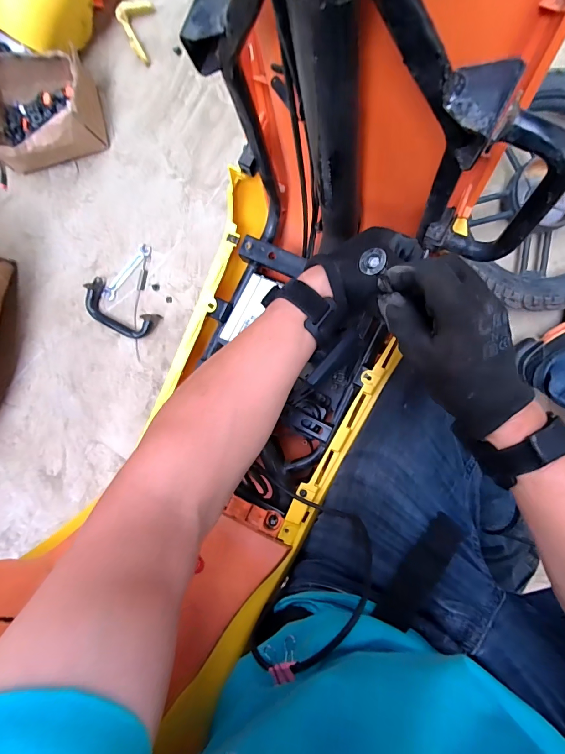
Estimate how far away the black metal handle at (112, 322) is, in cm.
70.1
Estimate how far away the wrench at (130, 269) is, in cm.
70.5
